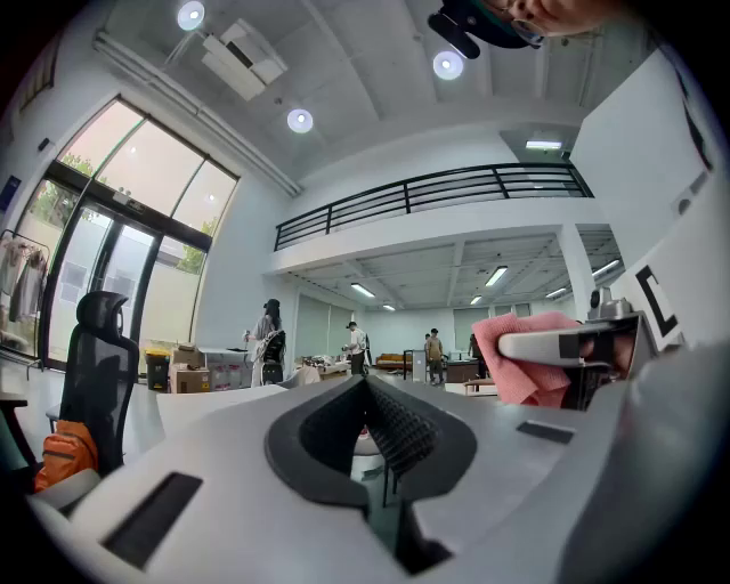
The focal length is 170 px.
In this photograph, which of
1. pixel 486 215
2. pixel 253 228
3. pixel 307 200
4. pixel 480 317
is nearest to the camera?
pixel 486 215

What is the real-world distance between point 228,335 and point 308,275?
2.363 meters

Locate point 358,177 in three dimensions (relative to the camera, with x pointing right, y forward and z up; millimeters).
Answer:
(-94, 3323, 2477)

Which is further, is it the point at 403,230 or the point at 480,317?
the point at 480,317

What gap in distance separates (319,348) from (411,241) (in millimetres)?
4431

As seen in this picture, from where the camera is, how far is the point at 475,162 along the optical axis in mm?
2300

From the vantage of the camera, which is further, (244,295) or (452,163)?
(244,295)

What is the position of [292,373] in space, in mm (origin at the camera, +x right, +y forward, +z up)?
(-1805, 4011, -2090)

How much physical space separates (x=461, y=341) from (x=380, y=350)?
3.102 m

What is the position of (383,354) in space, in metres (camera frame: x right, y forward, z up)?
(0.805, 6.486, -2.423)

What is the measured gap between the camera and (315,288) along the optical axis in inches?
204.19

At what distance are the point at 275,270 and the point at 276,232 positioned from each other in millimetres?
1239

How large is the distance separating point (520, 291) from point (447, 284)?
3.012m

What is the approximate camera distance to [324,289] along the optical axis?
18.303 ft

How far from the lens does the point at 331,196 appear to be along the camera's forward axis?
3541 millimetres

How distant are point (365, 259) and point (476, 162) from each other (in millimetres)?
2765

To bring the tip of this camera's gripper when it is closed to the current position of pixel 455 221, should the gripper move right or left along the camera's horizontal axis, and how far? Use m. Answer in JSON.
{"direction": "right", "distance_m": 1.237}

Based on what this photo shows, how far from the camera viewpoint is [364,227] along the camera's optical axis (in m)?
2.649

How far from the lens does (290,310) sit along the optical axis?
424.1 centimetres

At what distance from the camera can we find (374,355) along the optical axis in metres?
6.611

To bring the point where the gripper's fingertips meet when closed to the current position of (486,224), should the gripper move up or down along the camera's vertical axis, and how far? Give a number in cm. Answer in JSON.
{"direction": "up", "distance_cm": 94.3}

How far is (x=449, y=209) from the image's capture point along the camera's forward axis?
213.7 centimetres

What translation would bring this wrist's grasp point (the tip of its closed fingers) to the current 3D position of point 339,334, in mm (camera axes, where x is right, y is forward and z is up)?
(-897, 6210, -1546)

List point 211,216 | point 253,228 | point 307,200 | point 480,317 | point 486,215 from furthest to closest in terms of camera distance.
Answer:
point 480,317 → point 307,200 → point 253,228 → point 211,216 → point 486,215

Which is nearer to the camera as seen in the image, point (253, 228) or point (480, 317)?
point (253, 228)

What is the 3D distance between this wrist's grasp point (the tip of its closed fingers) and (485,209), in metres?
2.720

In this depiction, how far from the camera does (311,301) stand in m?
5.179
